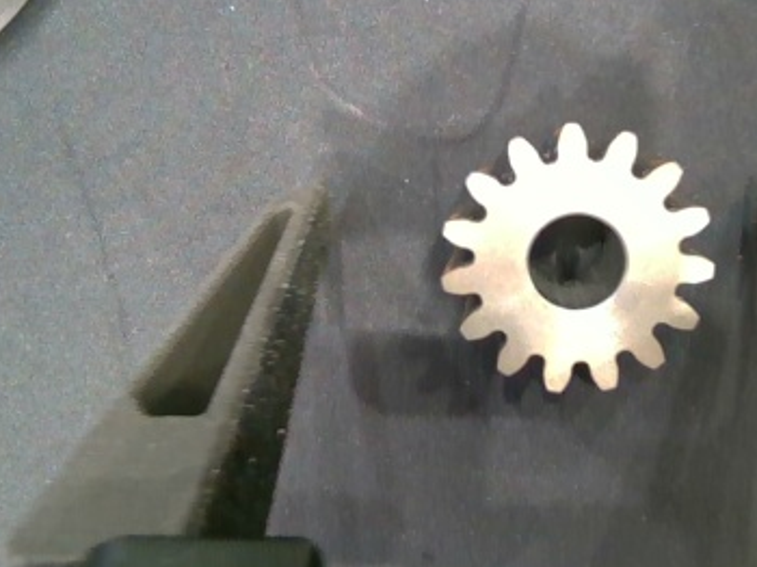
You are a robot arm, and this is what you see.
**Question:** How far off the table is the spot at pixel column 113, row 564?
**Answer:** About 7.8 cm.

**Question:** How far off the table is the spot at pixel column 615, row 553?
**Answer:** About 0.0 cm.

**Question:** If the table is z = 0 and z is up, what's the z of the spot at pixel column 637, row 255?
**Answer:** About 2.4 cm.

